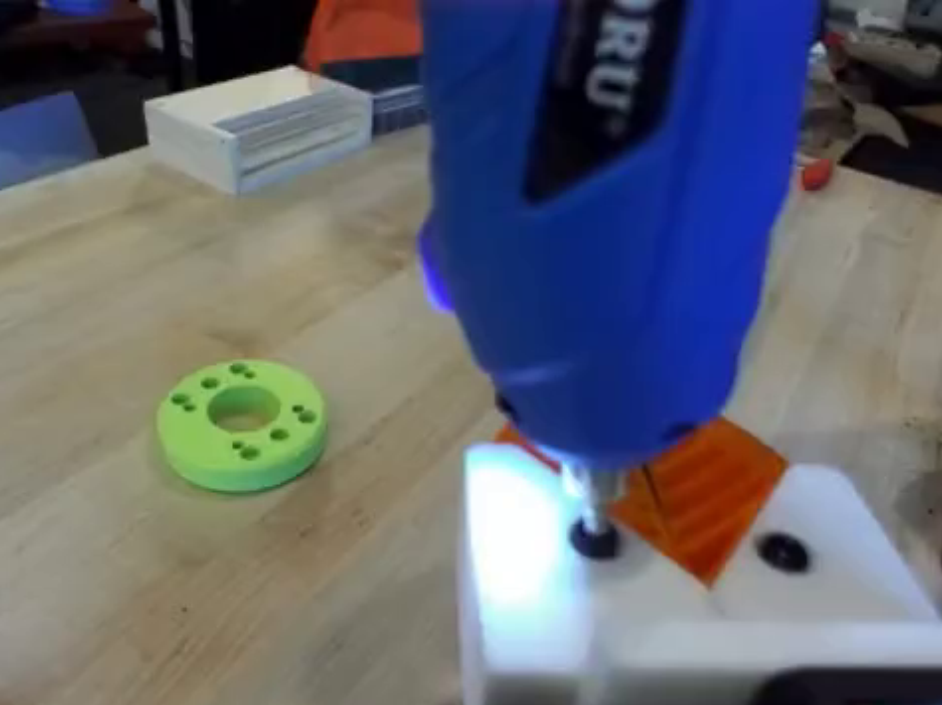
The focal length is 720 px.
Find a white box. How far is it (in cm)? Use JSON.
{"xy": [261, 122], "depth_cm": 63.9}
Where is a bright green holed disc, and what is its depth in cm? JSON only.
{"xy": [243, 422], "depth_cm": 40.1}
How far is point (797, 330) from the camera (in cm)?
53.9
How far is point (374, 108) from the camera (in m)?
0.74
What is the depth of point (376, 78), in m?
0.76
